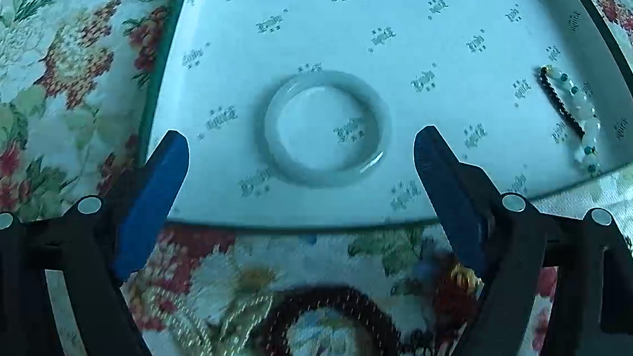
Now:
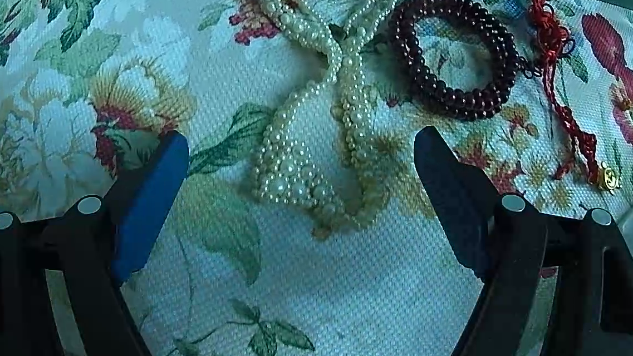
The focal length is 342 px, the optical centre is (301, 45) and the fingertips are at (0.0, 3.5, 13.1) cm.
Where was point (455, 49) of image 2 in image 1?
[337, 336]
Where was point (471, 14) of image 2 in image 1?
[358, 308]
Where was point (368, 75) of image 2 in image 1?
out of view
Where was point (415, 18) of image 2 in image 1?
[293, 317]
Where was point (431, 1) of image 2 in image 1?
[310, 302]
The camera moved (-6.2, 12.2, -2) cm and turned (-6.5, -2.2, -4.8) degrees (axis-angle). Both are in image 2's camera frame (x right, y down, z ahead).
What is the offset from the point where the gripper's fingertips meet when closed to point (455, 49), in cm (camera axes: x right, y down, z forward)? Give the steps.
Same point in image 1: (337, 336)
Lens distortion: too large to triangulate
Depth by eye ~ 14.9 cm
Right of the camera ~ 7.2 cm
Down from the camera ~ 0.2 cm
Offset = (right, down, depth) - fingertips = (7.2, 0.2, 14.9) - (0.0, 3.5, 13.1) = (7.2, -3.3, 1.8) cm
Is that point where the fingertips would close? no
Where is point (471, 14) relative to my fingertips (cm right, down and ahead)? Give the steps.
Same point in image 1: (358, 308)
Lens distortion: too large to triangulate
Depth by eye ~ 15.1 cm
Right of the camera ~ 8.2 cm
Down from the camera ~ -1.5 cm
Offset = (right, down, depth) - fingertips = (8.2, -1.5, 15.1) - (0.0, 3.5, 13.1) = (8.2, -5.0, 2.0) cm
Is that point where the fingertips would close? no
